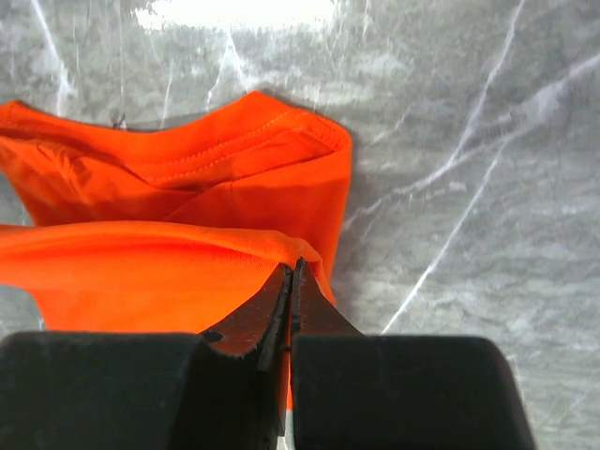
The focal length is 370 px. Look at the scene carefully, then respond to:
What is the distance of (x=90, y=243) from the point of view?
0.676ft

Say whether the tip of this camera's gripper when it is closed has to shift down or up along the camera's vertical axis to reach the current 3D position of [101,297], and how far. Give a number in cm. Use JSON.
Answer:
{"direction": "down", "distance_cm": 3.3}

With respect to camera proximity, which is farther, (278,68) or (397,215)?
(397,215)

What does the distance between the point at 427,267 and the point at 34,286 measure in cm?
24.6

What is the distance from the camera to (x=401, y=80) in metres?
0.179

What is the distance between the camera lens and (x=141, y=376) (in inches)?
1.25

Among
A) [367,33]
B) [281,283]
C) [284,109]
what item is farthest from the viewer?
[284,109]

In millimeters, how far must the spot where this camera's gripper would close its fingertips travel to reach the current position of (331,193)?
72

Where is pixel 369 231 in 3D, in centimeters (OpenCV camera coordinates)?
(3.8, 0.5, 22.5)

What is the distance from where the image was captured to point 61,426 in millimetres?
29

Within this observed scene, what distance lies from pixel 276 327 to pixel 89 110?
0.214 meters

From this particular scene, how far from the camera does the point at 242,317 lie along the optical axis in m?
0.089

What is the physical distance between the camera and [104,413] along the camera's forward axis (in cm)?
3.0

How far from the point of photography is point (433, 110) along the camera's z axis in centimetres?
18.3

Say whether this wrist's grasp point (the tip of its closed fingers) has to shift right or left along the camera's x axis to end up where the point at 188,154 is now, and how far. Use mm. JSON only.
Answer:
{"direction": "left", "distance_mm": 65}

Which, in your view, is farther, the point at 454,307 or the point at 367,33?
the point at 454,307

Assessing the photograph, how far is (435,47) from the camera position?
0.169 meters

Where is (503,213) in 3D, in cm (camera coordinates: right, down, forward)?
(10.8, -0.5, 20.1)

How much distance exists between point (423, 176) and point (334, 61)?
7.6 cm

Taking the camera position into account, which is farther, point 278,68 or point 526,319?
point 526,319

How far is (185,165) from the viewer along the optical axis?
0.727 ft

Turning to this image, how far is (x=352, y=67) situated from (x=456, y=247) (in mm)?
119

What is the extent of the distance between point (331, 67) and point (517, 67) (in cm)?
8.6

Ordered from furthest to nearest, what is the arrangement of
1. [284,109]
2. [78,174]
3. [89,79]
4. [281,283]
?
1. [78,174]
2. [89,79]
3. [284,109]
4. [281,283]

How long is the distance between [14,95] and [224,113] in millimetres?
146

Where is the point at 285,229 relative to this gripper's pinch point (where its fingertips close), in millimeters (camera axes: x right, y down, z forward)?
(-8, -15, 72)

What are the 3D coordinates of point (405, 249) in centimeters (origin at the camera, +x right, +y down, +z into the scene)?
(6.0, 1.6, 22.6)
